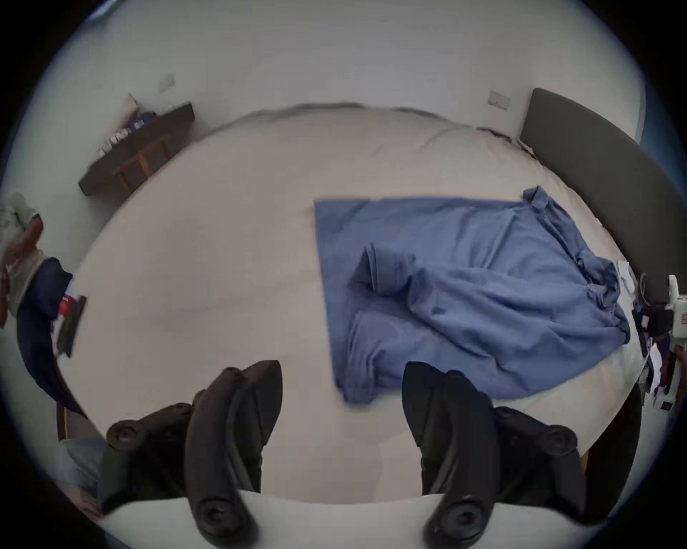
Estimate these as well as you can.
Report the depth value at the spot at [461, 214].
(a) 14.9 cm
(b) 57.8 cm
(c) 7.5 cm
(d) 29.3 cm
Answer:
(d) 29.3 cm
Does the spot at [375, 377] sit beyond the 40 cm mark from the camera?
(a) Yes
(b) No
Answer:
(b) No
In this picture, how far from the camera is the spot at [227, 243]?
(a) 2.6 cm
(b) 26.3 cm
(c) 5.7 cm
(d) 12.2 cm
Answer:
(b) 26.3 cm
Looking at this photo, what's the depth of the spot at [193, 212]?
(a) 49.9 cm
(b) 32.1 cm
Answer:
(b) 32.1 cm
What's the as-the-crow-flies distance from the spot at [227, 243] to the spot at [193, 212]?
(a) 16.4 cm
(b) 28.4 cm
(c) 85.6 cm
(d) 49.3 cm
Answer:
(a) 16.4 cm
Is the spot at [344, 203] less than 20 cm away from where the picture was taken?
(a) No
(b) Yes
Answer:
(a) No
